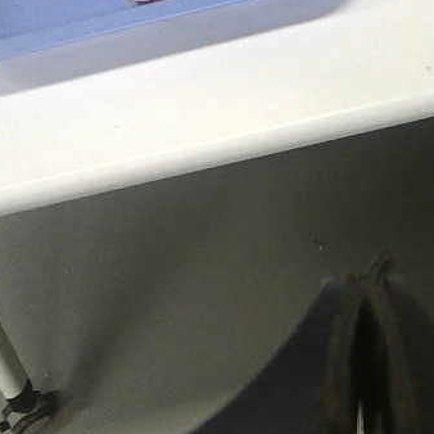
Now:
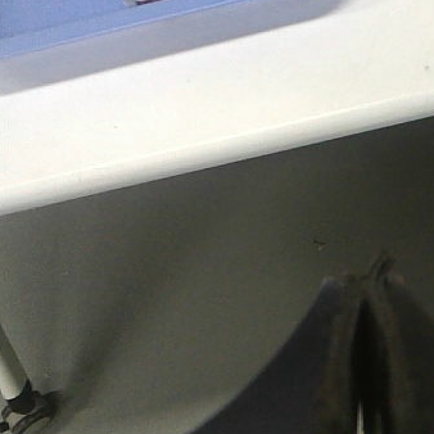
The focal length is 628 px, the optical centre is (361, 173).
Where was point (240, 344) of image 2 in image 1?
[241, 344]
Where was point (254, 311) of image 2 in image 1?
[255, 311]
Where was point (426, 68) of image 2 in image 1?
[429, 69]
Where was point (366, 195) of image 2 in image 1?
[367, 195]
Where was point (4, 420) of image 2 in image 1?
[4, 419]
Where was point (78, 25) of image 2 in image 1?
[80, 25]
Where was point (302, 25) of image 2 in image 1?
[304, 25]
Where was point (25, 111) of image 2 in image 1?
[26, 111]
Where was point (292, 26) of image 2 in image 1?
[293, 26]
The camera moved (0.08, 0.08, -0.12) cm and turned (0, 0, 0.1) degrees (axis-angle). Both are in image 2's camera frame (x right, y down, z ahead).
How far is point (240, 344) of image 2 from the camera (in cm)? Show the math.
Match in image 1: (241, 344)
Lens distortion: small
With the camera's turn undone = (241, 344) rotated by (0, 0, -0.1) degrees = (241, 344)
Disparity in x = 241 - 240 = 1 px, too small to triangulate
Depth ≈ 101.3 cm
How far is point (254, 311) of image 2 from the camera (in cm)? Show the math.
Match in image 1: (255, 311)
Lens distortion: small
With the camera's turn undone = (255, 311) rotated by (0, 0, -0.1) degrees = (255, 311)
Disparity in x = 255 - 254 = 1 px, too small to triangulate
Depth ≈ 102.9 cm
